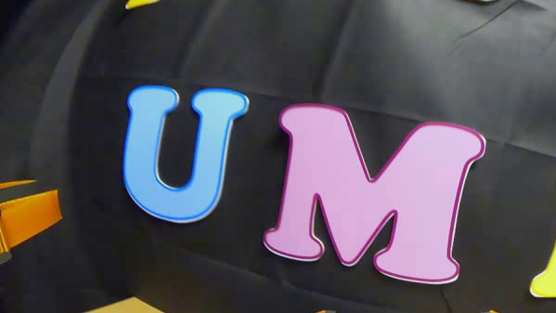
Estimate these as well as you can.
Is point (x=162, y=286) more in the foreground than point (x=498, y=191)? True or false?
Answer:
False
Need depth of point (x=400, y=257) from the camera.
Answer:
~42.6cm
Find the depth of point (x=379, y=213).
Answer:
~44.6cm
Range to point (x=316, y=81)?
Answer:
~51.2cm
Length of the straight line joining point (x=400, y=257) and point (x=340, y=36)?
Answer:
~45.9cm
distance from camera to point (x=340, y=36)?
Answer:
~50.4cm
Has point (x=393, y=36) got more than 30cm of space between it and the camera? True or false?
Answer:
True
